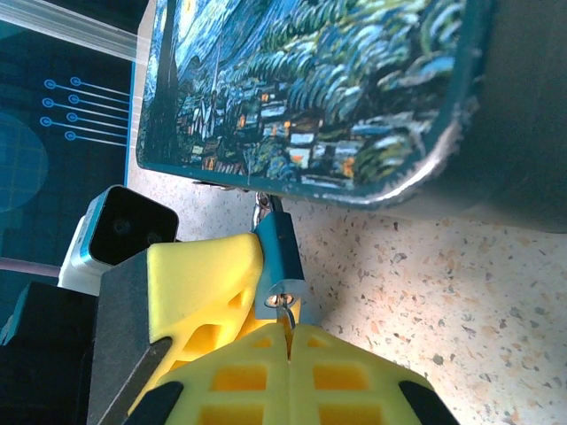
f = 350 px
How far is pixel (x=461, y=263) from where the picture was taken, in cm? I'd estimate 11.1 cm.
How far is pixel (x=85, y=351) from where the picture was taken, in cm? I'd estimate 12.9 cm.
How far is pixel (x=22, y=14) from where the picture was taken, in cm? I'd estimate 61.1 cm.
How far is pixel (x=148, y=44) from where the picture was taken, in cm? I'd estimate 57.3 cm.
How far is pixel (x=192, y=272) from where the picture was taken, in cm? I'd estimate 10.4 cm.
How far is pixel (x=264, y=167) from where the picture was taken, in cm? I'd estimate 7.2 cm.
